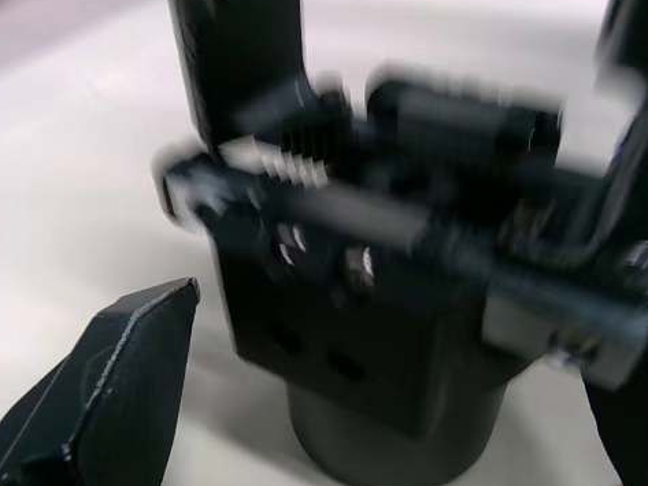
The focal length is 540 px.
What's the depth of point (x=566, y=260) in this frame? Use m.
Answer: Looks like 0.065 m.
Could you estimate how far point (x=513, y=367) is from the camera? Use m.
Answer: Close to 0.076 m.
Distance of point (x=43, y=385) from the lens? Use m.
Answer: Somewhere near 0.065 m.
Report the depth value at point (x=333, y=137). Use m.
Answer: Somewhere near 0.093 m.
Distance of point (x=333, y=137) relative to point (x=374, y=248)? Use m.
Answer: I get 0.035 m.
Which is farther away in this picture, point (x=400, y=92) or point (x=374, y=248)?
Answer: My answer is point (x=400, y=92).
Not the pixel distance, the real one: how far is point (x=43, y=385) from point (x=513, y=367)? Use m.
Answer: They're about 0.062 m apart.
